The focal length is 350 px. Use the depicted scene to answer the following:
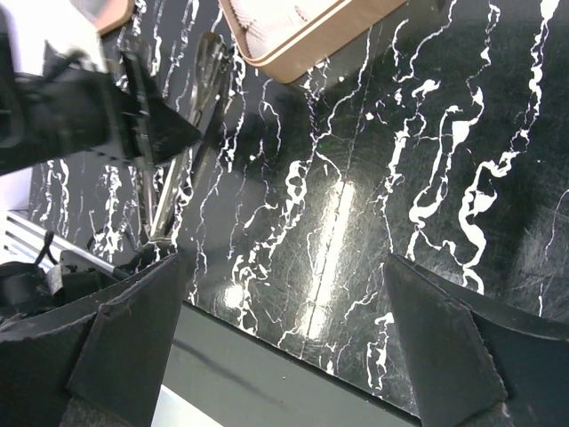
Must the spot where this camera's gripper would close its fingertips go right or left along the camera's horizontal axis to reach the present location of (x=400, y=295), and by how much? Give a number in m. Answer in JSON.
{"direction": "right", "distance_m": 0.044}

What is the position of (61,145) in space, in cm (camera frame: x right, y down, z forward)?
(-17.0, -5.4, 25.9)

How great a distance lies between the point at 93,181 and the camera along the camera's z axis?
536mm

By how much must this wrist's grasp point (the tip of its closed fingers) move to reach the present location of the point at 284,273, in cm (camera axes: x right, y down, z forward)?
(-0.2, 4.1, 22.5)

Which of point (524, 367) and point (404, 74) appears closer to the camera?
point (524, 367)

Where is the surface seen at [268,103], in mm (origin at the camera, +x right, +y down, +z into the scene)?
(-21, -124, 379)

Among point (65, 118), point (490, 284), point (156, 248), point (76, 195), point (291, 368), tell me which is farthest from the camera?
point (76, 195)

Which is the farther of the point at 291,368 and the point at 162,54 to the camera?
the point at 162,54

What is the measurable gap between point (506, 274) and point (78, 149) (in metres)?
0.355

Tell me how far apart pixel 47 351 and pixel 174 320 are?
0.073 metres

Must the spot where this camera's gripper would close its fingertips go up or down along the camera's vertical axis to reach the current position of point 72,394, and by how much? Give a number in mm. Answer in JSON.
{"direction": "down", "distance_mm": 18}

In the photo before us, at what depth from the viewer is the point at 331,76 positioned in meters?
0.343

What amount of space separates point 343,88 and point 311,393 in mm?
310

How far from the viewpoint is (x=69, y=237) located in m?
0.571

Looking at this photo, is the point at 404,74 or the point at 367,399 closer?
the point at 404,74

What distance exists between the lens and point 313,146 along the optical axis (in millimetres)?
354

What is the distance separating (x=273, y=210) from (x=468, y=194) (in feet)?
0.623

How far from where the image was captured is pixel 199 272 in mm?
434

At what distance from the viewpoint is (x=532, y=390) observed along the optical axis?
0.201 ft

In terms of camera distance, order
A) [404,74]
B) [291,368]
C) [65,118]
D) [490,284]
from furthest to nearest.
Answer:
[291,368] > [404,74] > [490,284] > [65,118]

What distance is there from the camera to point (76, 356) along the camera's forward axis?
73 millimetres

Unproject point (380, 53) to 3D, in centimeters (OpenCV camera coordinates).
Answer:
(8.5, -15.1, 31.9)

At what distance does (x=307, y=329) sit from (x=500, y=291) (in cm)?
18.3

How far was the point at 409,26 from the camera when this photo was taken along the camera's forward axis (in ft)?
1.005

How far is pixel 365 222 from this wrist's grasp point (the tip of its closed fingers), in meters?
0.197

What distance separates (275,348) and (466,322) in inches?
12.94

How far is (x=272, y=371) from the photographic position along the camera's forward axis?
0.382 meters
